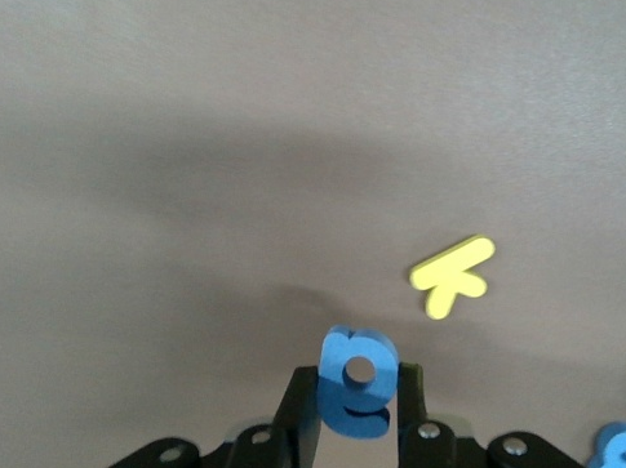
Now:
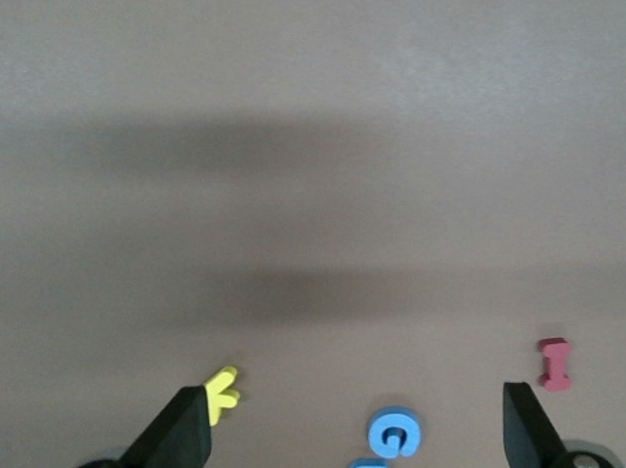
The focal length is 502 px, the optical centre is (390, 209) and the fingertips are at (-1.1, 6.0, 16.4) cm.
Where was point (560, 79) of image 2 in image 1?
out of view
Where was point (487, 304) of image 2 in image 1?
out of view
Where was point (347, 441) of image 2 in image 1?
[611, 392]
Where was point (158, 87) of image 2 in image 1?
out of view
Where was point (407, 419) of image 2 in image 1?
out of view
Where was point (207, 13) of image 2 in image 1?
out of view
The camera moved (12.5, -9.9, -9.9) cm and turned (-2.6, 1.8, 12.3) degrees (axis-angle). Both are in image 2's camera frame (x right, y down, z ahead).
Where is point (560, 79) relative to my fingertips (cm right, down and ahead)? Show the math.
Same point in image 1: out of view, so can't triangulate
Depth ≈ 27.1 cm
Right of the camera = (x − centre x) × depth ÷ focal length = (560 − 390) × 27.1 ÷ 502 = 9.2 cm
Down from the camera = (y − centre y) × depth ÷ focal length = (79 − 209) × 27.1 ÷ 502 = -7.0 cm
Offset = (right, down, depth) − fingertips = (9.2, -7.0, 27.1) − (-1.1, 6.0, 16.4) = (10.3, -13.0, 10.7) cm
Between the fingers? no
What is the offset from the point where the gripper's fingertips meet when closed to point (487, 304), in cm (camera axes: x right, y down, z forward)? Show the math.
Same point in image 1: out of view, so can't triangulate
Depth ≈ 29.6 cm
Right of the camera = (x − centre x) × depth ÷ focal length = (487 − 390) × 29.6 ÷ 502 = 5.7 cm
Down from the camera = (y − centre y) × depth ÷ focal length = (304 − 209) × 29.6 ÷ 502 = 5.6 cm
Offset = (right, down, depth) − fingertips = (5.7, 5.6, 29.6) − (-1.1, 6.0, 16.4) = (6.8, -0.4, 13.2) cm
Between the fingers? no
